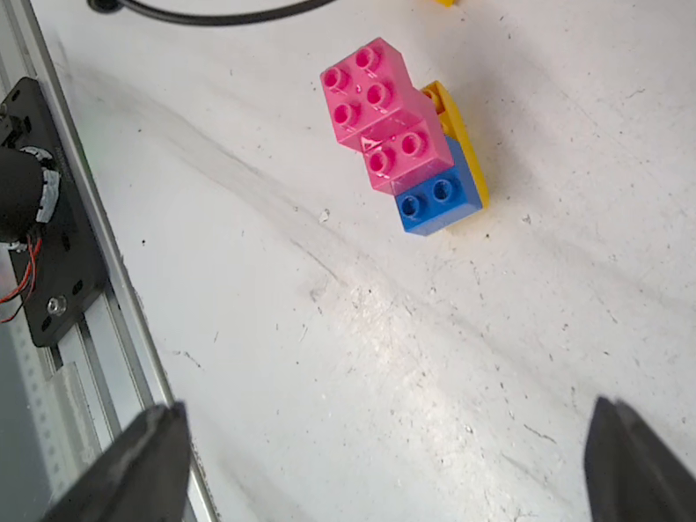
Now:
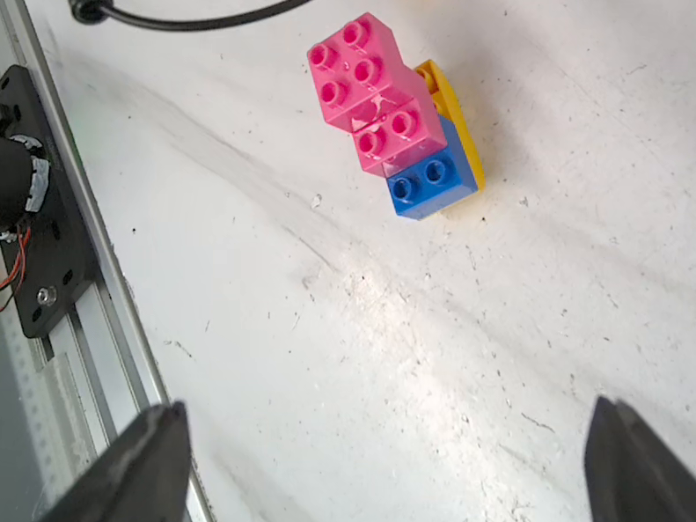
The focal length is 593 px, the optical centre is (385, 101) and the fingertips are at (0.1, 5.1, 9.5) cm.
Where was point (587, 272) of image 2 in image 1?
[587, 288]
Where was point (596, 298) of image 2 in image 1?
[596, 314]
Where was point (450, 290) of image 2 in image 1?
[454, 304]
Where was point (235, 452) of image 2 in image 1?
[243, 460]
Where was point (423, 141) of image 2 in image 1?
[431, 161]
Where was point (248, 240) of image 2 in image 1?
[256, 253]
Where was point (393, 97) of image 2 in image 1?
[403, 119]
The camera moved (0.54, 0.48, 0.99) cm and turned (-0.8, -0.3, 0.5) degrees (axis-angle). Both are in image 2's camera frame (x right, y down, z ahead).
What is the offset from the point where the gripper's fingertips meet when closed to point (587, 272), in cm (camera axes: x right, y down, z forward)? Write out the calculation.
In image 1: (587, 288)
Lens distortion: small
Without the rotation = (587, 288) rotated by (0.8, 0.3, -0.5) degrees = (591, 277)
Shift in y = 277 − 272 = 5 px, too small to triangulate
Estimated depth ≈ 24.1 cm
Right of the camera ≈ 8.2 cm
Down from the camera ≈ 6.5 cm
Offset = (right, down, depth) − fingertips = (8.2, 6.5, 24.1) − (0.1, 5.1, 9.5) = (8.1, 1.4, 14.6) cm
Would closing now pinch that exact spot? no
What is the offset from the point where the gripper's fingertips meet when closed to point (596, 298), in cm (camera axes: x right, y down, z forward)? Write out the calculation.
In image 1: (596, 314)
Lens distortion: small
Without the rotation = (596, 314) rotated by (0.8, 0.3, -0.5) degrees = (600, 303)
Shift in y = 303 − 298 = 5 px, too small to triangulate
Estimated depth ≈ 23.8 cm
Right of the camera ≈ 8.5 cm
Down from the camera ≈ 7.4 cm
Offset = (right, down, depth) − fingertips = (8.5, 7.4, 23.8) − (0.1, 5.1, 9.5) = (8.4, 2.3, 14.3) cm
Would closing now pinch that exact spot? no
